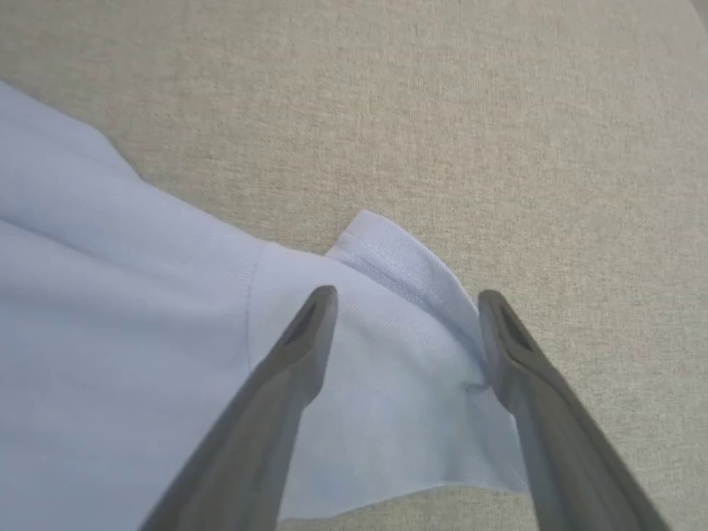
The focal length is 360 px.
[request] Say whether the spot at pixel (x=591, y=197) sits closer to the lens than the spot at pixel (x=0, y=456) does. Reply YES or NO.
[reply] NO
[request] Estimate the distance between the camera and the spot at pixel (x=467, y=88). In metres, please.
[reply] 0.186 m
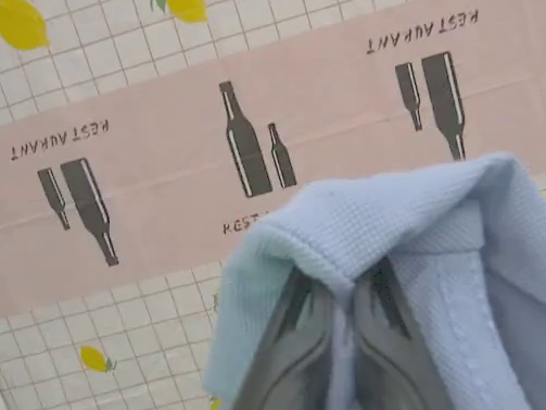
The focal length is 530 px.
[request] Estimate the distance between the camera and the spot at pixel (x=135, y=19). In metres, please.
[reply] 0.812 m
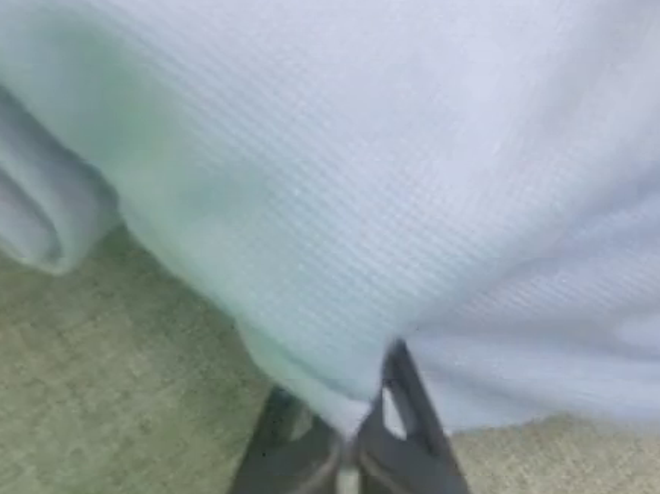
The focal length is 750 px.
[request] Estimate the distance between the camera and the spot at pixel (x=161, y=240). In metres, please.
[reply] 0.085 m
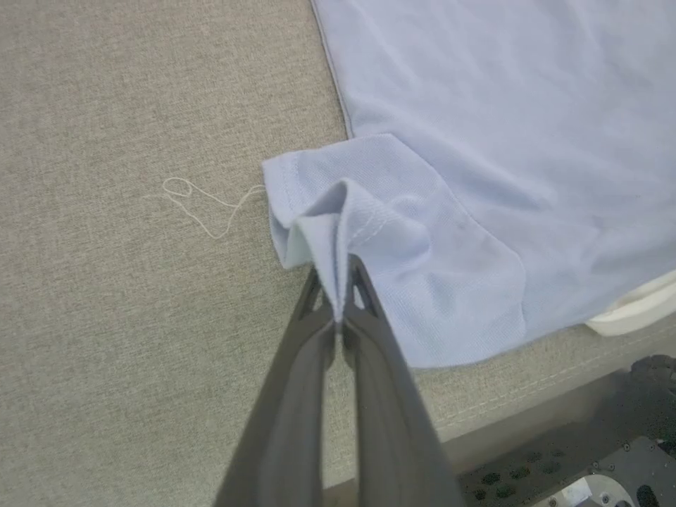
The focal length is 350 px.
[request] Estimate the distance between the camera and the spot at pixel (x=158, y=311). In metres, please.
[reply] 0.166 m
